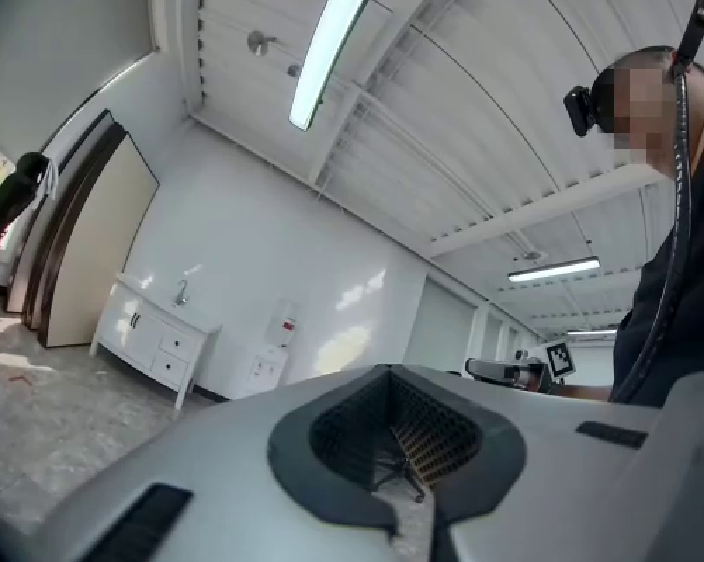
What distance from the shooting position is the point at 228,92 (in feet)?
5.81

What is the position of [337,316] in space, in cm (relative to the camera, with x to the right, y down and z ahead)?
(-18.1, 45.2, 267.3)

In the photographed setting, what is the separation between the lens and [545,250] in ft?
6.67

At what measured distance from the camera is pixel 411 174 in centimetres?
201.9

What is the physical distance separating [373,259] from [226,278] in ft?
6.11

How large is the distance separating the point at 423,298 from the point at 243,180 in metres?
3.16

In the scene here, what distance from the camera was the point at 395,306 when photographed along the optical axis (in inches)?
118.11

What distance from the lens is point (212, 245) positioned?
7.315 feet

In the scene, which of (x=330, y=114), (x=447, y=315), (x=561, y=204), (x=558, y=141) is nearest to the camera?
(x=558, y=141)

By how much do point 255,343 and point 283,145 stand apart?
238.3 cm

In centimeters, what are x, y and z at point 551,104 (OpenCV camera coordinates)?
(132.2, -121.5, 74.8)

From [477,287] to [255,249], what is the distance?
3668mm

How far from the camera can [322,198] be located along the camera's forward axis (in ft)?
9.14

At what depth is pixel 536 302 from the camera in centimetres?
338.4

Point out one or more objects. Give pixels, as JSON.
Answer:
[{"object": "cabinet", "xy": [158, 342]}]

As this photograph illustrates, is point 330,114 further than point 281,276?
No

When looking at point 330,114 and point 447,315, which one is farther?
point 447,315

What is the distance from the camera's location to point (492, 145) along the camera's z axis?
50.92 inches
